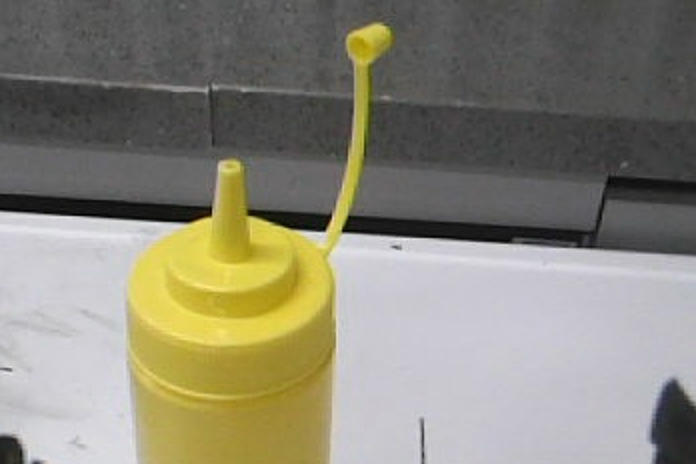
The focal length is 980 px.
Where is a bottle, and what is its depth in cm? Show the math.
Location: (233, 297)
Edges: (128, 333), (333, 358)
Apparent span = √((333 - 128)² + (358 - 333)²) = 207 px
Real span ≈ 5.9 cm
Distance from the camera = focal length × real span / apparent span = 980 × 5.9 / 207 = 27.9 cm
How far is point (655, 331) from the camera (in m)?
0.522
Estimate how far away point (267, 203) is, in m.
0.571
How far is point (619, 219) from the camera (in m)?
0.575
